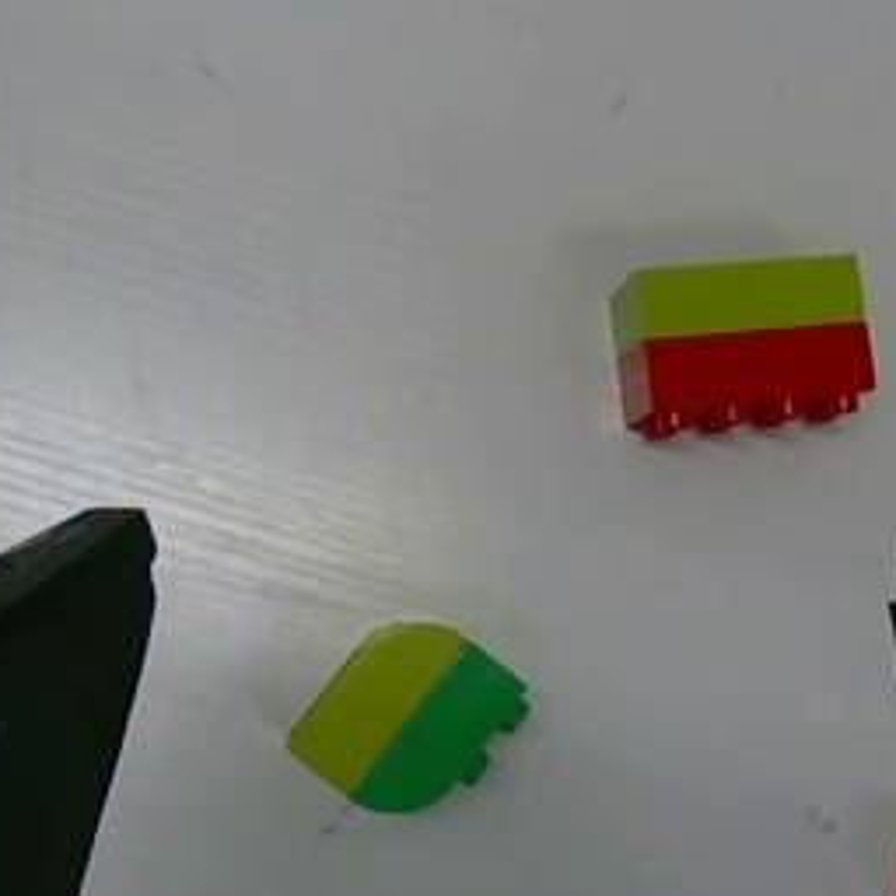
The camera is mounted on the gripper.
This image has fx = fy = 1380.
| object width the yellow-green lego at pixel (411, 708) | 4.3 centimetres |
| sensor-to-yellow-green brick at pixel (698, 299) distance | 36.5 centimetres |
